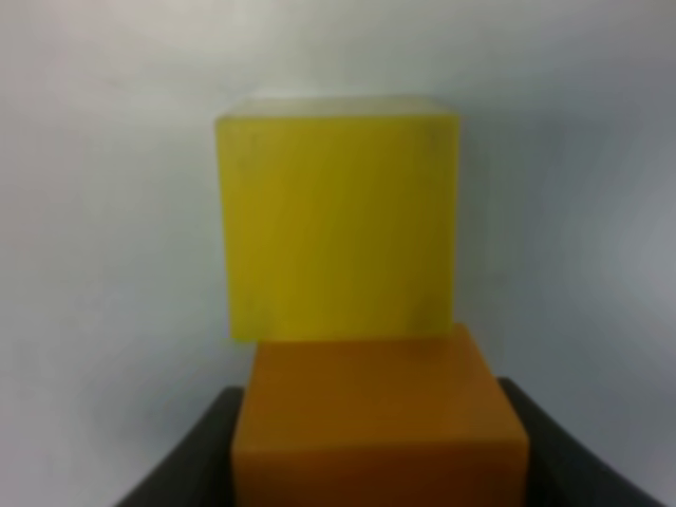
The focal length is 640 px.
Which one is closer to the lens, the spot at <318, 195> or the spot at <336, 77>, in this image?
the spot at <318, 195>
How far off is the spot at <355, 256> from whoever took this picture? Use millimeters. A rough figure will do.
117 mm
Estimate how far the spot at <355, 256> lies from the spot at <557, 89> in the physical scene. Use millimeters. A rough figure will do.
65 mm
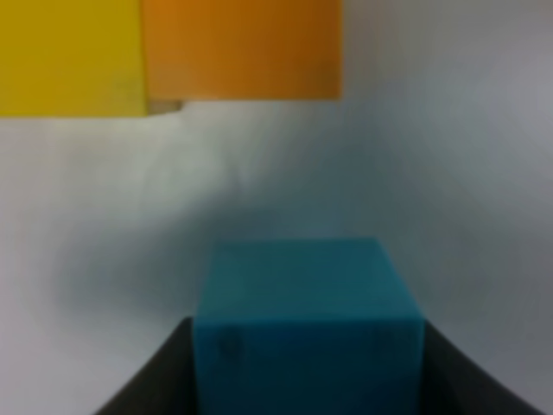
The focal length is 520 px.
Which one is closer to the lens, the spot at <397, 264> or the spot at <384, 369>, in this image?
the spot at <384, 369>
How far off is the spot at <505, 16> from whoever took this picture? Use millimeters. A rough figure will do.
141 mm
Estimate how far the spot at <463, 148> lies from the spot at <332, 166> in the physical scene. Use millimeters. A rough figure will do.
36 mm
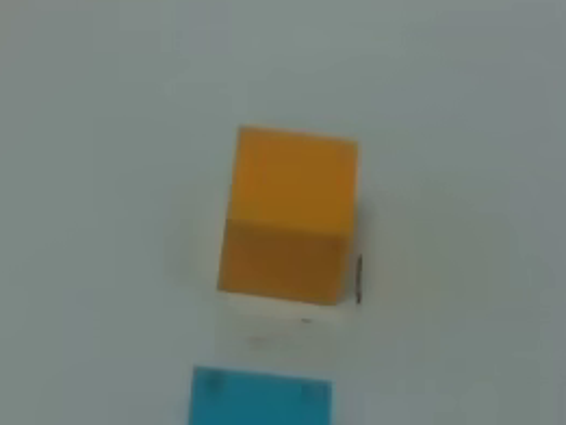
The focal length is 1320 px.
Which one is closer to the lens, the spot at <113, 235> or the spot at <283, 402>, in this image?
the spot at <283, 402>
How far off is the spot at <159, 96> from whoever took this picture? Use millimeters. A rough figure will do.
496 mm
Estimate how far the spot at <159, 96> lies from the spot at <46, 295> in the physical scene. Use millimeters. A rough figure will do.
102 mm
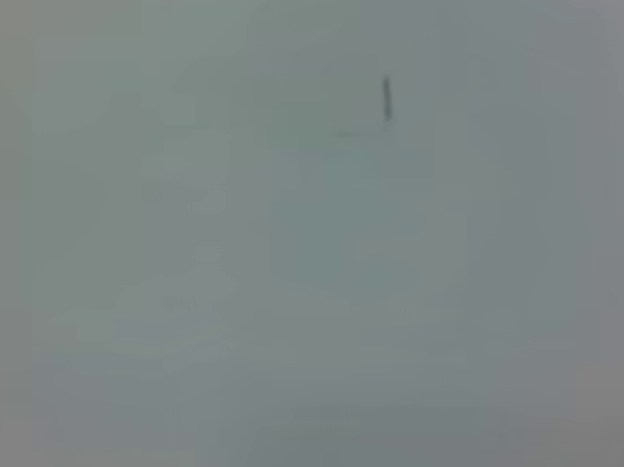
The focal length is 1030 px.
How far off is the spot at <397, 99> from whoever took this picture? Use millimeters. A rough figure will do.
426 mm
Estimate how far the spot at <133, 204> lies from the spot at <419, 376> in the physical scene. Use millimeters. A rough figure will do.
124 mm
